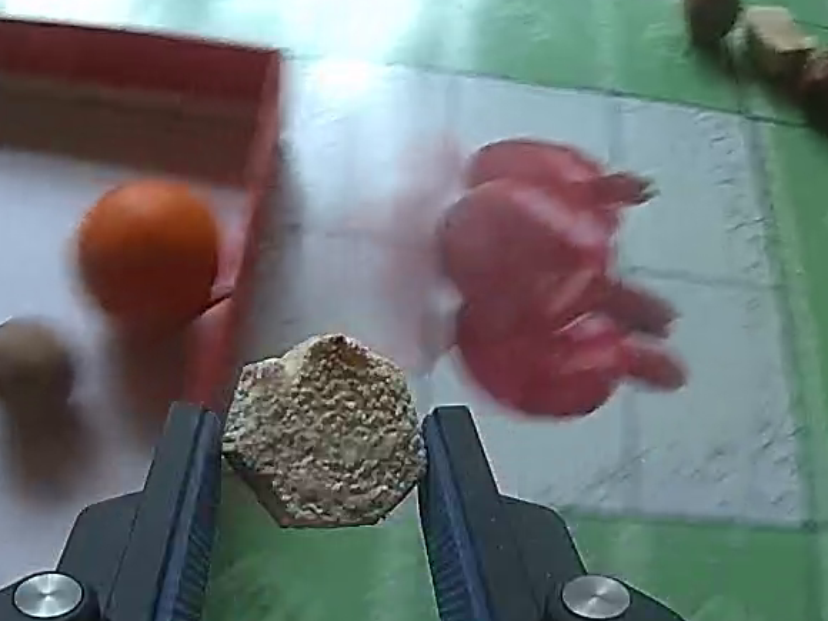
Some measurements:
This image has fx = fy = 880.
Prompt: gripper aperture needed for the orange near (147, 243) in m? Answer in a sentence.
Response: The orange near (147, 243) is roughly 0.031 meters across.

Prompt: How far back from the lens is the orange near (147, 243) in m? Answer in a sentence.
Response: The photo places the orange near (147, 243) at a depth of 0.184 meters.

